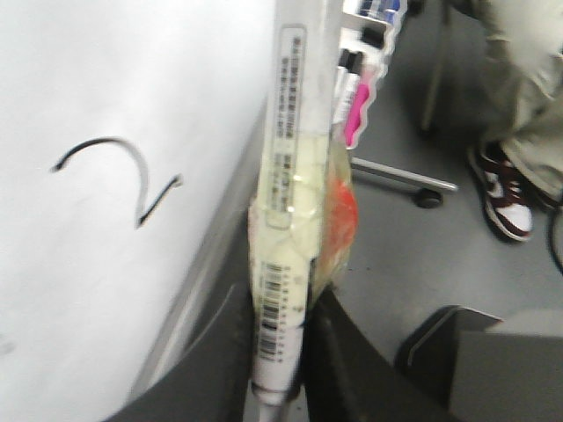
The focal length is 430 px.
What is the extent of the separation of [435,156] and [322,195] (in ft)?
4.232

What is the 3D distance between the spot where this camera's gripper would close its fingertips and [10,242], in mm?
144

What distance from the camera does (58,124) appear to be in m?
0.209

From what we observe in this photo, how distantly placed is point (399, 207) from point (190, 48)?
3.477 ft

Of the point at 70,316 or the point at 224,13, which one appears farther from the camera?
the point at 224,13

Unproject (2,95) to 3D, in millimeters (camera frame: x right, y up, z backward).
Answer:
(-122, 43, -191)

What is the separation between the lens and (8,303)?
0.639ft

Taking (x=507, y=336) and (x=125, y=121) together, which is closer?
(x=125, y=121)

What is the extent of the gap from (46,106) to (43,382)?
13.0 cm

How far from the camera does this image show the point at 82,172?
218 millimetres

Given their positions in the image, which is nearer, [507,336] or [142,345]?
[142,345]

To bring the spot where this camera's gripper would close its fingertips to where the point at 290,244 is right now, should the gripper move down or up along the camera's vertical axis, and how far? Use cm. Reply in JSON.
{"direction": "up", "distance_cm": 2.1}

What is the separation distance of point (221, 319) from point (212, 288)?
0.610 ft

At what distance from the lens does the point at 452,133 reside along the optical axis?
1.337 m

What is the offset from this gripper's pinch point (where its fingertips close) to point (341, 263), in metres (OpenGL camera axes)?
(0.017, 0.014, -0.004)

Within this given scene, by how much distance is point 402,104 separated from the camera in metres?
1.393

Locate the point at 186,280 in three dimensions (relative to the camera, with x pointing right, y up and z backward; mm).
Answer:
(-58, -53, -264)

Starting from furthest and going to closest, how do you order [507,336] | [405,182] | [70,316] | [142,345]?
[405,182] > [507,336] > [142,345] > [70,316]

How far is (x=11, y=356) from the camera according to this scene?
0.196 m

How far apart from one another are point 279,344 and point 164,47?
0.202 meters

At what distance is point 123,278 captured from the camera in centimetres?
23.5

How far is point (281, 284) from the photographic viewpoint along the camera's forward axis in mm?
101

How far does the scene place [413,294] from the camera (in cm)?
112.6

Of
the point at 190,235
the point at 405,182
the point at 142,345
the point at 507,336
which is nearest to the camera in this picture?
the point at 142,345

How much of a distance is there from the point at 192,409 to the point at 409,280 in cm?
115.2

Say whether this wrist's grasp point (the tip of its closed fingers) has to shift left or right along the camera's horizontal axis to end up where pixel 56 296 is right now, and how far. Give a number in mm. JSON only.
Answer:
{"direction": "left", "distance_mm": 108}

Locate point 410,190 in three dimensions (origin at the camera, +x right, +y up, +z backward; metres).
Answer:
(0.374, 0.009, -1.265)
